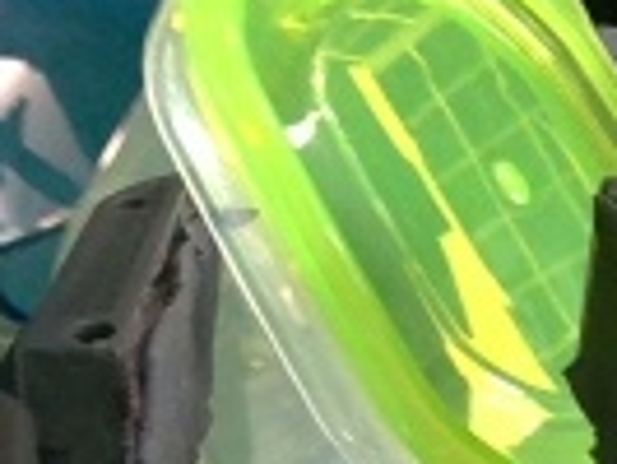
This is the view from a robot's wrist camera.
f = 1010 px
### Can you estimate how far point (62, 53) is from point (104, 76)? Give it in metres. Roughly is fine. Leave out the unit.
0.01

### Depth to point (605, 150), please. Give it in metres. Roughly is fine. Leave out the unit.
0.16

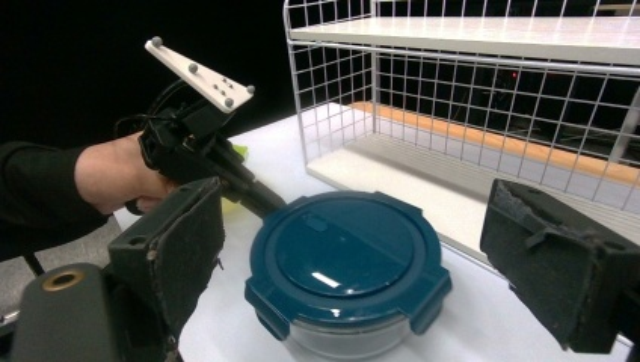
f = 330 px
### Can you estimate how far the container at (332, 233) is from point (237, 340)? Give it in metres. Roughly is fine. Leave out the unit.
0.12

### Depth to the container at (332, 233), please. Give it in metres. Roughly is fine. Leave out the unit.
0.27

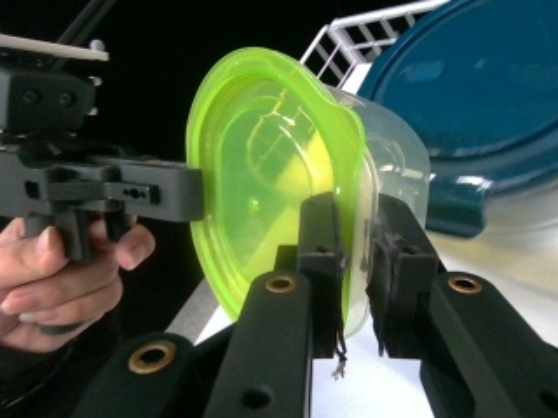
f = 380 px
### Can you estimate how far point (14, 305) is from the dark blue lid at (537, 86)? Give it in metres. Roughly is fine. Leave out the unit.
0.29

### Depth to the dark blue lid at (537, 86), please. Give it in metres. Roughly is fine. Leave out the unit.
0.16

